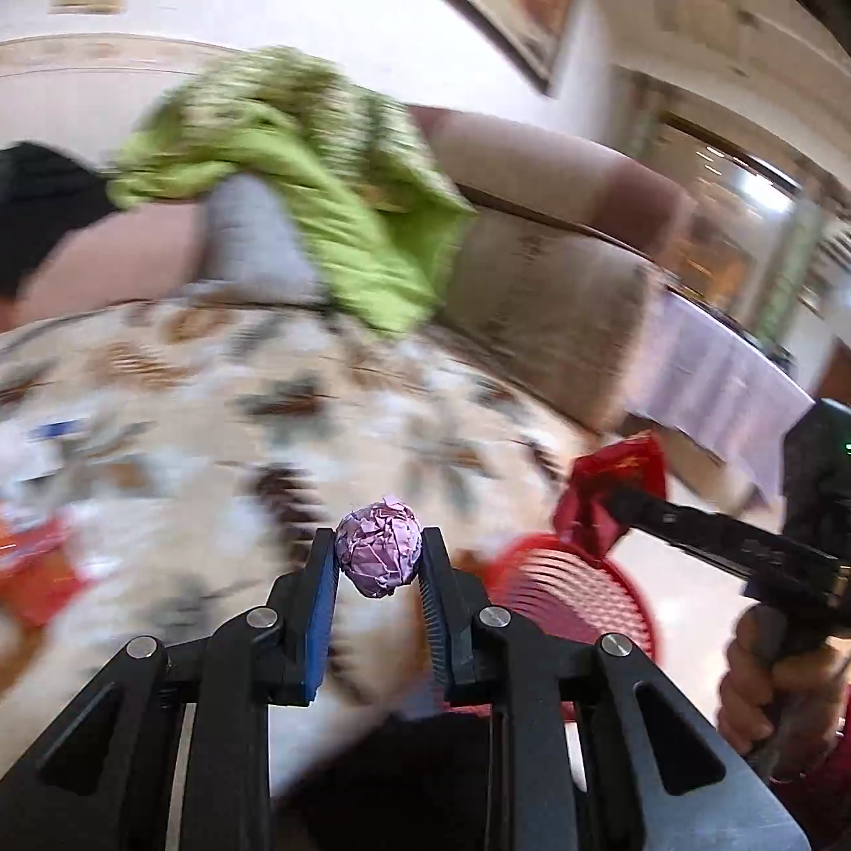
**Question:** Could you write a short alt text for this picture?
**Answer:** A black gripper holds a crumpled ball in front of a sofa with a floral cover, while a hand holds another gripper at the right.

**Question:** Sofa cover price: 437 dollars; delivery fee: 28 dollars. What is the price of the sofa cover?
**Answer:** The sofa cover costs 437 dollars.

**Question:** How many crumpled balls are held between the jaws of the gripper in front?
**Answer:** Just one

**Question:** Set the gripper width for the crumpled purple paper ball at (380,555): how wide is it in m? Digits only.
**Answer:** 0.025

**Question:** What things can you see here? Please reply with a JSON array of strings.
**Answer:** ["crumpled pink ball", "black grippers", "sofa", "floral cover", "green cloth", "red basket", "red wrapper", "hand"]

